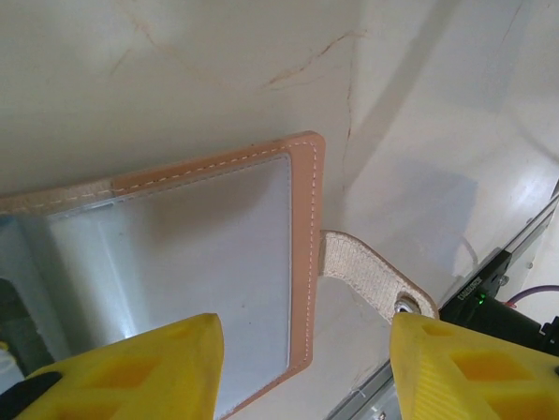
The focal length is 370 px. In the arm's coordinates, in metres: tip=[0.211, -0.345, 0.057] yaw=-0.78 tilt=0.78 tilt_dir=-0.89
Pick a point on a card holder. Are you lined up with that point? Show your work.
Card holder: at (187, 243)
Where the gripper would land, going straight down: (237, 275)
Gap right in the image ≈ -0.013 m
Gap up in the image ≈ 0.019 m
Image right, in the arm's axes = (cos(yaw), sin(yaw)) = (cos(-0.78), sin(-0.78)) = (0.711, -0.703)
Image up, in the arm's axes = (-sin(yaw), cos(yaw)) = (0.703, 0.711)
Move = gap right × image right + gap up × image up = -0.013 × (0.711, -0.703) + 0.019 × (0.703, 0.711) = (0.004, 0.023) m
New position = tip + move = (0.211, -0.345) + (0.004, 0.023) = (0.215, -0.322) m
Distance to move = √(0.004² + 0.023²) = 0.023 m
Lined up (within 0.02 m)? 0.023 ≥ 0.02, so no
